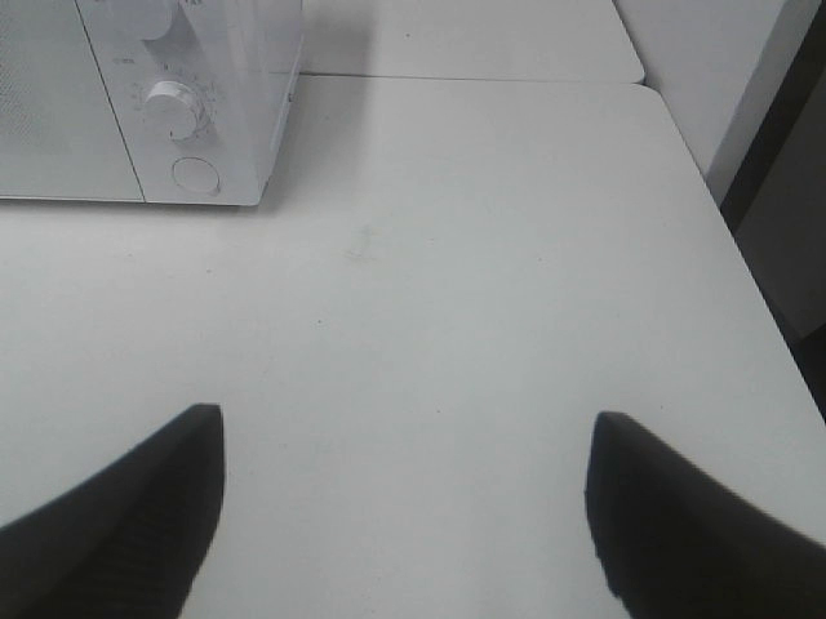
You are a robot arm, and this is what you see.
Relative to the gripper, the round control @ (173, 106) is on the left.
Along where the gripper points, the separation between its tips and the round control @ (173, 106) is 35.7 cm.
